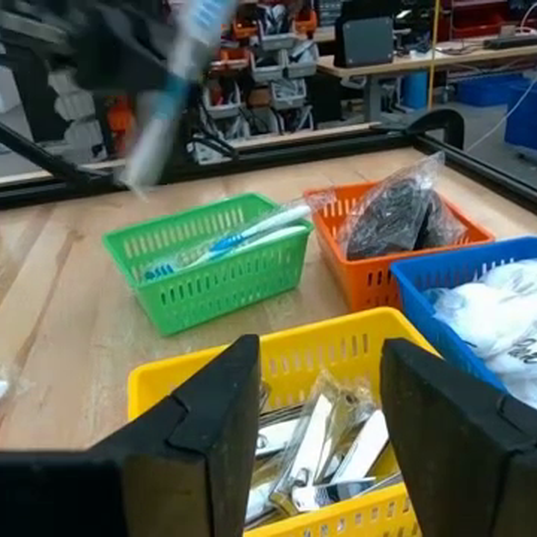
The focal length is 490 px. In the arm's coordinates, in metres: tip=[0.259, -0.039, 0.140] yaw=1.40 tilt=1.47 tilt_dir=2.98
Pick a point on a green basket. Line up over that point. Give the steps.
Green basket: pixel (218, 267)
Going straight down, the gripper lands: below the picture
Error right in the picture ≈ -0.059 m
Error up in the picture ≈ 0.244 m
Picture right, in the arm's axes = (cos(yaw), sin(yaw)) = (cos(1.40), sin(1.40)) = (0.170, 0.985)
Picture up, in the arm's axes = (-sin(yaw), cos(yaw)) = (-0.985, 0.170)
Move = error right * picture right + error up * picture up = -0.059 * (0.170, 0.985) + 0.244 * (-0.985, 0.170) = (-0.250, -0.017) m
Target = tip + move = (0.259, -0.039) + (-0.250, -0.017) = (0.009, -0.056) m
Length of the move = sqrt((-0.250)^2 + (-0.017)^2) = 0.251 m
Lined up before the move (within 0.02 m)? 0.251 >= 0.02, so no
